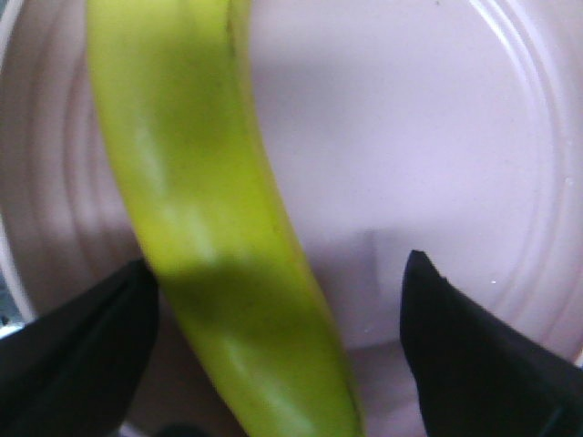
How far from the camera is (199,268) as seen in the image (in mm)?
101

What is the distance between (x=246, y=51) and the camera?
14.4cm

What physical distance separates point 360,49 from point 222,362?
0.109 m

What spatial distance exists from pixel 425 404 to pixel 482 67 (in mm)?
118

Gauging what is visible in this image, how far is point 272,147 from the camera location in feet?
0.476

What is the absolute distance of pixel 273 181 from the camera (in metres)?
0.119

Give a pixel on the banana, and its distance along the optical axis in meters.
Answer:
[209, 227], 0.099 meters

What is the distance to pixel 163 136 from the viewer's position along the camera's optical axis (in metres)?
0.097

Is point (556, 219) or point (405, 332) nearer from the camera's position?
point (405, 332)

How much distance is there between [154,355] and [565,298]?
13.4 cm

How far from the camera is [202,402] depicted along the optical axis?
5.00 inches

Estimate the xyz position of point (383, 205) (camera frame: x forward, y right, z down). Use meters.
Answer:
(0.153, 0.031, 0.002)

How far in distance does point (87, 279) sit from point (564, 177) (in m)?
0.163

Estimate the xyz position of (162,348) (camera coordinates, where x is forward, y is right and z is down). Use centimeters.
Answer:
(12.9, -3.7, 4.3)

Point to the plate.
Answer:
(410,155)

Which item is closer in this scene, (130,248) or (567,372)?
(567,372)

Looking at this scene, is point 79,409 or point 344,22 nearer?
point 79,409

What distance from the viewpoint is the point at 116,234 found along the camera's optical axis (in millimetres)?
130

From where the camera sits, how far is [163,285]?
0.107m
